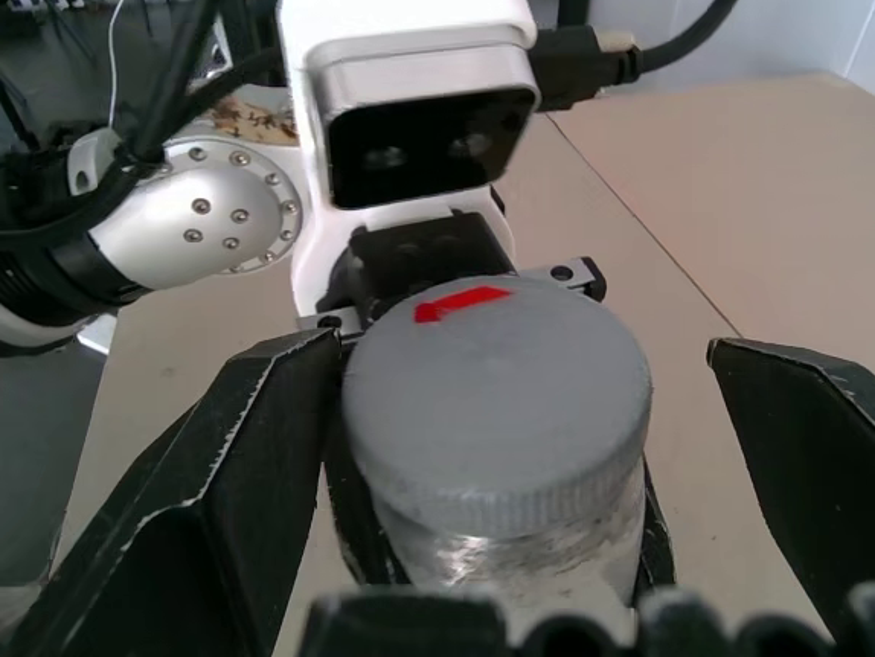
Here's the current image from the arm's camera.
**narrower than 1.9 cm, the ribbed silvery-grey screw lid at column 496, row 412? Answer yes or no.**
no

